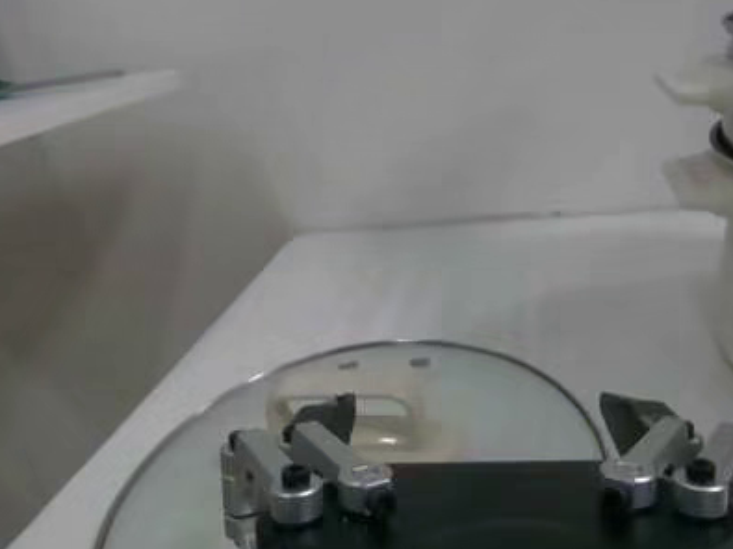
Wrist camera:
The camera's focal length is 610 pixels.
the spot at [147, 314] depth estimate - 88 cm
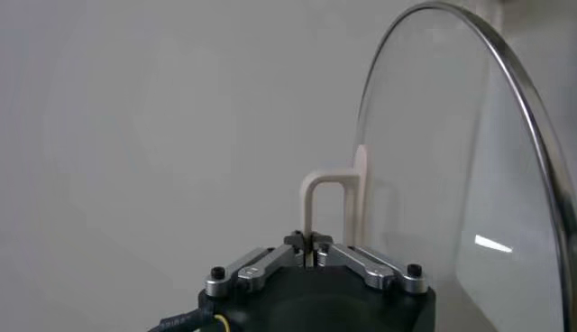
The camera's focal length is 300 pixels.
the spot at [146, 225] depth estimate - 62 cm
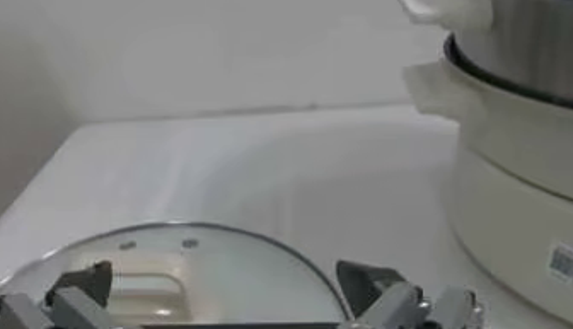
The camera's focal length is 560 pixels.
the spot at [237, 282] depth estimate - 43 cm
